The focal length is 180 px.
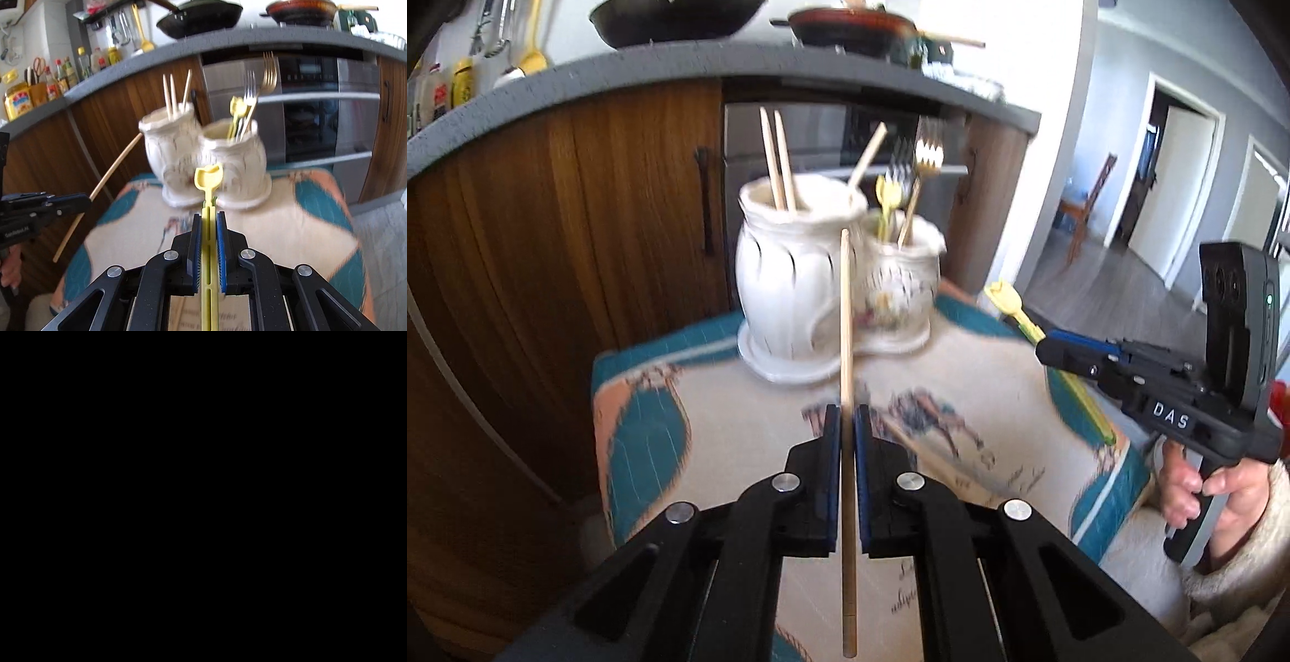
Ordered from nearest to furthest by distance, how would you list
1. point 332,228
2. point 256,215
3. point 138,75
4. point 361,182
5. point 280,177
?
point 332,228 < point 256,215 < point 280,177 < point 138,75 < point 361,182

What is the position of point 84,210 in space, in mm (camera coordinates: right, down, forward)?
(-128, 46, 164)

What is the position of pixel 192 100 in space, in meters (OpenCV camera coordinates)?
(-0.029, -0.168, 0.457)

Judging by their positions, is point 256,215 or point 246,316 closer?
point 246,316

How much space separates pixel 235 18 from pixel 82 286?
89.3 cm

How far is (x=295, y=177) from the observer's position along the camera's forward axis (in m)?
0.295

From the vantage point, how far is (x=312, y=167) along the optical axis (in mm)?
309

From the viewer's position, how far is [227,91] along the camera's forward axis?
1.493 ft

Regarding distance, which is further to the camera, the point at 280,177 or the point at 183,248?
the point at 280,177

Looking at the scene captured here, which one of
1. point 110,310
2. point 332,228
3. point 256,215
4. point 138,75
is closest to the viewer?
point 110,310

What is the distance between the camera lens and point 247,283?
0.064m

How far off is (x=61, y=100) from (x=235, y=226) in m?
0.618

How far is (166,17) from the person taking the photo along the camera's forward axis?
1.626 ft

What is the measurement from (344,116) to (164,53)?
55.0 cm

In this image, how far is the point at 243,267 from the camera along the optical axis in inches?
2.85

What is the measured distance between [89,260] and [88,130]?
18.16 inches

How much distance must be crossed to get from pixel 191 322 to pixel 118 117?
0.545m

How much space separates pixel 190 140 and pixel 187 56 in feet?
0.989

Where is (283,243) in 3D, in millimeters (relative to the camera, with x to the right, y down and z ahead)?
(99, 96, 200)

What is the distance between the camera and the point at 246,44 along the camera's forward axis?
1.191ft

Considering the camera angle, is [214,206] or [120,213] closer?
[214,206]

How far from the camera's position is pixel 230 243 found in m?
0.087

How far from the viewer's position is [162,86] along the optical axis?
45.9 centimetres
